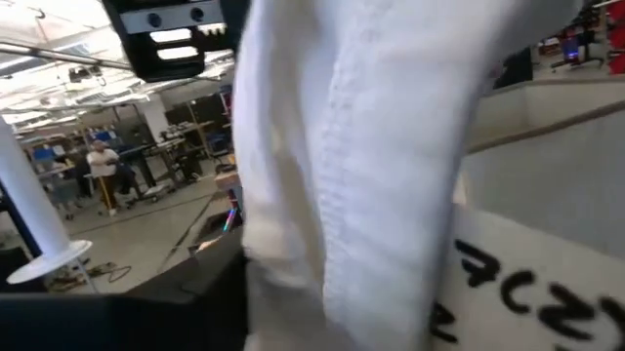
To aim directly at the white garment seen at (363, 71), the end effector must shift, in its own camera frame, up.
